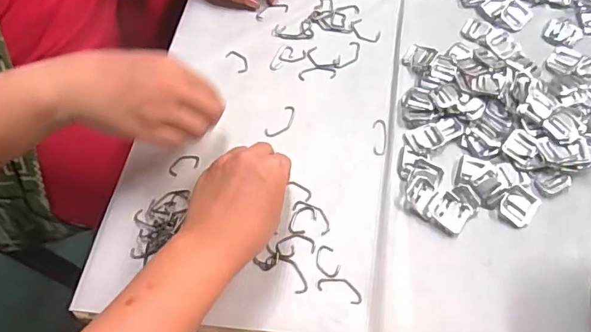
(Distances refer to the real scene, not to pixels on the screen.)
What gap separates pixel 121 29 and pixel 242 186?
43.5cm

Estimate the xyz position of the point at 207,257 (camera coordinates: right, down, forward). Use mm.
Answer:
(-58, 61, 335)

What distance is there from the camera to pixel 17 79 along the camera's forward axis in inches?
15.25

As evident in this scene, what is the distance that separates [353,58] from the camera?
0.518 metres

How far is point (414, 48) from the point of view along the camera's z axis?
0.507 meters

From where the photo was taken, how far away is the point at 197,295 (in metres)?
0.327

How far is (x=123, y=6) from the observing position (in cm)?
68.4

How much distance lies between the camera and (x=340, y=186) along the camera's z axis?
45.6 centimetres

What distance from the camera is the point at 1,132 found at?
0.386 m

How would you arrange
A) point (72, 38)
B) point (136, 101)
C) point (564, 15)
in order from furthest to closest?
point (72, 38) → point (564, 15) → point (136, 101)

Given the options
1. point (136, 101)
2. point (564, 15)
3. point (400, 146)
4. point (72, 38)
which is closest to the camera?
point (136, 101)

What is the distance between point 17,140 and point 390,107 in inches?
12.97

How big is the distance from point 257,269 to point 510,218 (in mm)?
233

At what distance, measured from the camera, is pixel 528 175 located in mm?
431

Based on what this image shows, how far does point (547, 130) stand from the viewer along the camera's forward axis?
1.437ft

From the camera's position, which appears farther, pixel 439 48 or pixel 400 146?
pixel 439 48

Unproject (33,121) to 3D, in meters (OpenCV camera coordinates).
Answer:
(-0.201, -0.036, 0.391)

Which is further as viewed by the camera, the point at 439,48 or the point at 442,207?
the point at 439,48

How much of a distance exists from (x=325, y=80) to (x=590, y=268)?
1.022ft

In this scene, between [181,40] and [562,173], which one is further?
[181,40]

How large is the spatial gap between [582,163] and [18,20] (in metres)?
0.605

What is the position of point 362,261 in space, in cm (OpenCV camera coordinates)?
(6.0, 8.5, 42.1)

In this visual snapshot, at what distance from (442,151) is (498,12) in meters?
0.199
